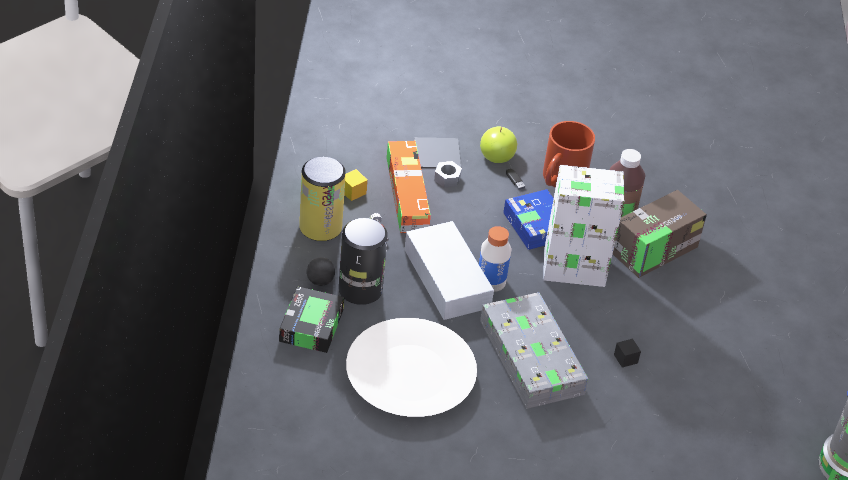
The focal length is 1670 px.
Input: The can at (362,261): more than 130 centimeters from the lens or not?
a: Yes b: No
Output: a
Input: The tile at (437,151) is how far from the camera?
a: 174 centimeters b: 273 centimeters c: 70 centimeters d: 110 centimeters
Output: b
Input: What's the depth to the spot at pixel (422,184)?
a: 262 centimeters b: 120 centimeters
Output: a
